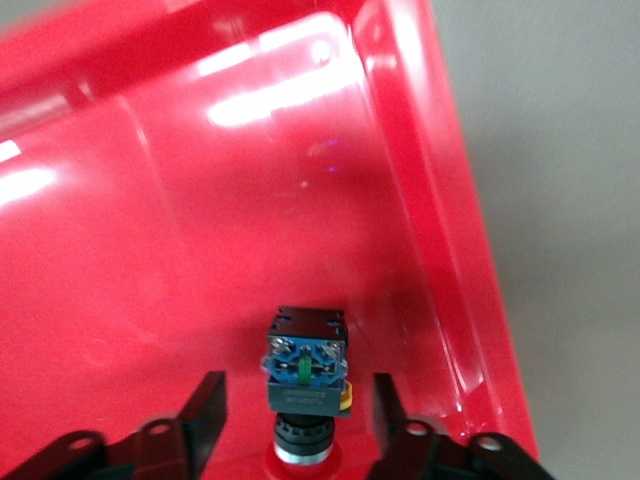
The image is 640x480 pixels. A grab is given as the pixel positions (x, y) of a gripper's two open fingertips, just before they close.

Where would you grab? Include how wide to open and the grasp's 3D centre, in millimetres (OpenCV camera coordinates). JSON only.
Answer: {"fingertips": [[249, 349], [373, 354]], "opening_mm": 59, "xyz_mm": [-6, 51, 184]}

